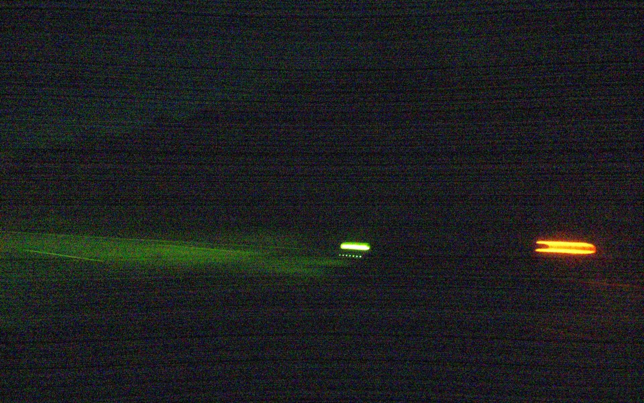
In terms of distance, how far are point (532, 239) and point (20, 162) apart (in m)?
79.0

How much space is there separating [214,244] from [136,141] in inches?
1095

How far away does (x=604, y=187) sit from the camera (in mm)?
14804

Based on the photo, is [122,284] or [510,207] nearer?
[122,284]

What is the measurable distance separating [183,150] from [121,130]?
86.1ft

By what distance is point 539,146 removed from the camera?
61.9 feet

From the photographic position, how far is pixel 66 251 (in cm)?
1281

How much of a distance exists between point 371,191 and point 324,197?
3.30 metres

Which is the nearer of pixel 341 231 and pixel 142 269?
pixel 142 269

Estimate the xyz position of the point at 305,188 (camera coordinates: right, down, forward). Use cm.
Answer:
(-112, -120, 2209)

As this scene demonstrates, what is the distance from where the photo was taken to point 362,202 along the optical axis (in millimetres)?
20338

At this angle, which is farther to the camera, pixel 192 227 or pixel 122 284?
pixel 192 227

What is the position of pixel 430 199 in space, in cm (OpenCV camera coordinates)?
(607, -41, 1851)

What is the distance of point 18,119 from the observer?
15.2m

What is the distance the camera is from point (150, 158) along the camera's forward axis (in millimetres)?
34253

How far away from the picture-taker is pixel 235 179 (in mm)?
28054

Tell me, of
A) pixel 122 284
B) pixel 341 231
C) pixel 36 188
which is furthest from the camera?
pixel 36 188

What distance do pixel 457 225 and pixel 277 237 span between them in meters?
10.4

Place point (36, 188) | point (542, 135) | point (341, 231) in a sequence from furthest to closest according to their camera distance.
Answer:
point (36, 188) > point (542, 135) > point (341, 231)

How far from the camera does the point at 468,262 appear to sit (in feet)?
20.7

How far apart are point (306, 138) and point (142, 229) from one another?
13306 mm

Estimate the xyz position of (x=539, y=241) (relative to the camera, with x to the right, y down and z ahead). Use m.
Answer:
(3.91, 0.58, 5.92)

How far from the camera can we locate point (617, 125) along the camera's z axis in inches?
627
